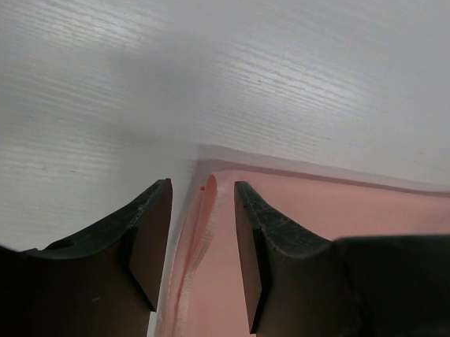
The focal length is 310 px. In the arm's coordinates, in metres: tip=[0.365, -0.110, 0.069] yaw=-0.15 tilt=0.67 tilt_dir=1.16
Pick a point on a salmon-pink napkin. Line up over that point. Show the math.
Salmon-pink napkin: pixel (202, 301)
Spot straight below the gripper: (187, 156)
Gap right in the image: about 0.006 m
Gap up in the image: about -0.116 m
Image right, in the arm's axes = (cos(yaw), sin(yaw)) = (cos(-0.15), sin(-0.15)) = (0.989, -0.149)
Image up, in the arm's axes = (-sin(yaw), cos(yaw)) = (0.149, 0.989)
Move = gap right * image right + gap up * image up = 0.006 * (0.989, -0.149) + (-0.116) * (0.149, 0.989) = (-0.011, -0.116) m
Target = tip + move = (0.365, -0.110) + (-0.011, -0.116) = (0.354, -0.226) m
Length of the move = sqrt((-0.011)^2 + (-0.116)^2) = 0.117 m
Lined up to begin with (within 0.02 m)? 0.117 >= 0.02, so no
